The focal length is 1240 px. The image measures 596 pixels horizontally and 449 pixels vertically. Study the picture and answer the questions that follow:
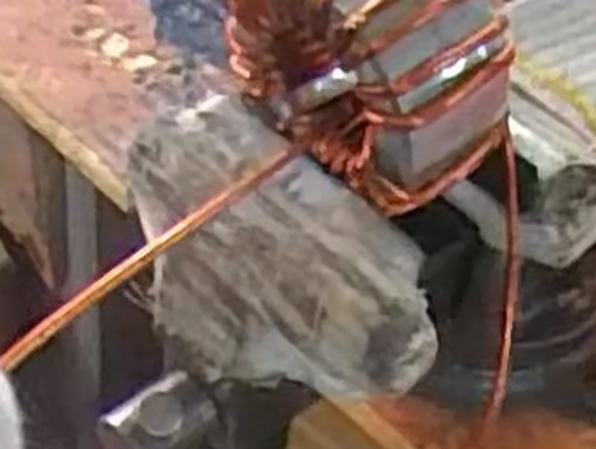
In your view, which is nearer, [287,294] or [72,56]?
[287,294]

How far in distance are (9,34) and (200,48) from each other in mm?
92

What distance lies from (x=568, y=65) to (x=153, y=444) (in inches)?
7.30

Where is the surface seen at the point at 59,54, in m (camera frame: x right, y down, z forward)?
(-0.110, -0.078, 0.573)

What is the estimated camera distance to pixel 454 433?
44.8 centimetres

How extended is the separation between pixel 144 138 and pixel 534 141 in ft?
0.37

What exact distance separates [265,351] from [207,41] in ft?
0.90

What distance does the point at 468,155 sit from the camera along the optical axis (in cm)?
33.2

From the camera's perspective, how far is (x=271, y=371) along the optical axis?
0.34 meters

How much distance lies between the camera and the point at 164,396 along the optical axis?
35.3 cm

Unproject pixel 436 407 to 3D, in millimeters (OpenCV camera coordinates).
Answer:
(51, 67, 458)

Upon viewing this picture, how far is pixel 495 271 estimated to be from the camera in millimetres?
410

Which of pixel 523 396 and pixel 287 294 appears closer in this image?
pixel 287 294

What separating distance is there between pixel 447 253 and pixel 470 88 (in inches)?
4.34

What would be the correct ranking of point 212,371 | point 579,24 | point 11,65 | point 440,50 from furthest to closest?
1. point 11,65
2. point 579,24
3. point 212,371
4. point 440,50

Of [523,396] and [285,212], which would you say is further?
[523,396]

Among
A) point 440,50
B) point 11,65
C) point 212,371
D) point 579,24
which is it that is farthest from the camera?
point 11,65

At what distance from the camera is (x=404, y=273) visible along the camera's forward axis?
1.058 feet

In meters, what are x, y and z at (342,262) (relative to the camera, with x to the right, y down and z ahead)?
(0.012, 0.010, 0.325)

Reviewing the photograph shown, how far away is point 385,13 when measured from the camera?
0.31 meters

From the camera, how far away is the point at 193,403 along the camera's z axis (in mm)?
358

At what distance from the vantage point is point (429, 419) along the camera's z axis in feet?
1.49

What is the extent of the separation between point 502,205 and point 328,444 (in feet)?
2.38
